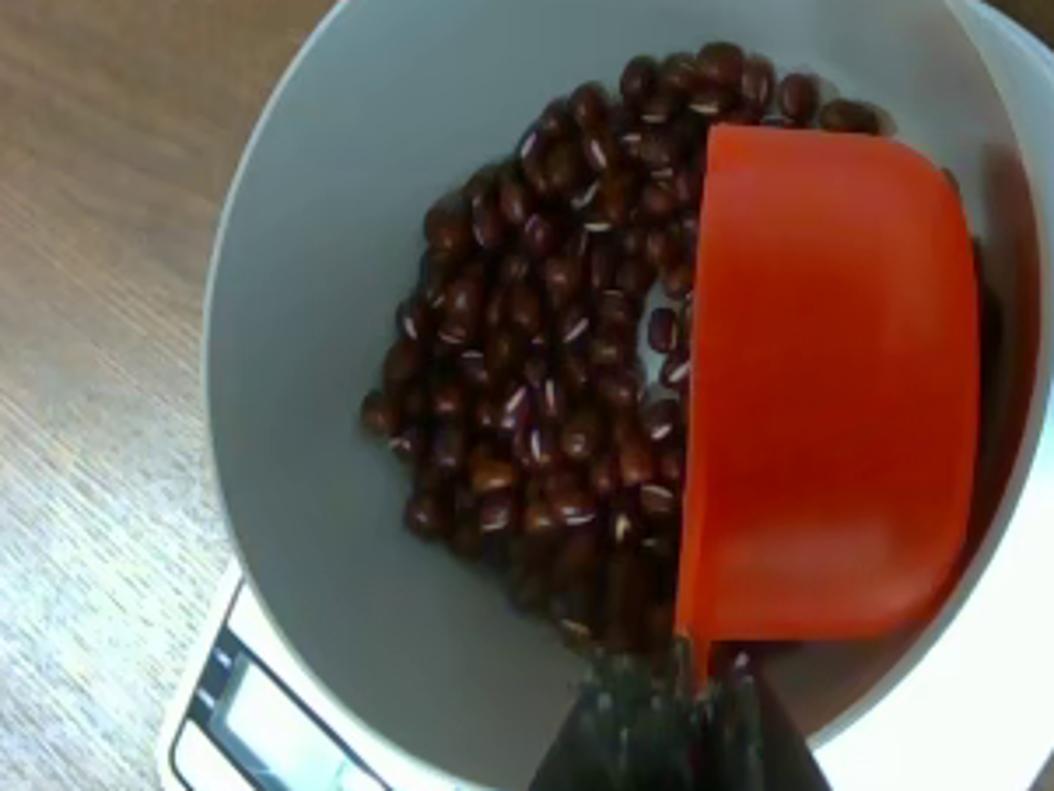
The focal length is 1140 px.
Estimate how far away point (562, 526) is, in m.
0.177
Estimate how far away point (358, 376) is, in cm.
18.6
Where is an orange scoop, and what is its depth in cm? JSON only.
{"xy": [835, 295], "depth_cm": 11.1}
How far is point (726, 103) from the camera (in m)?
0.177
